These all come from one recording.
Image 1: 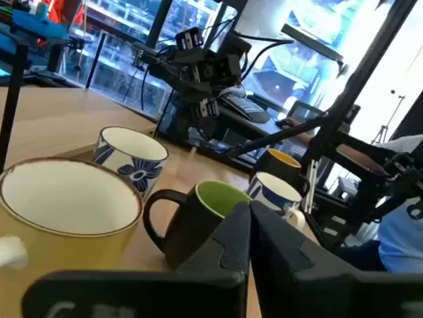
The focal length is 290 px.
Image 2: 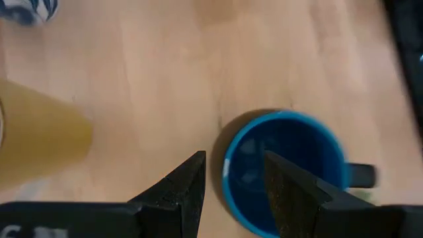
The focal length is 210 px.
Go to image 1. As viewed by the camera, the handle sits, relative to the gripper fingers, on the left.
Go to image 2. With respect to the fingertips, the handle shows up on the right side of the frame.
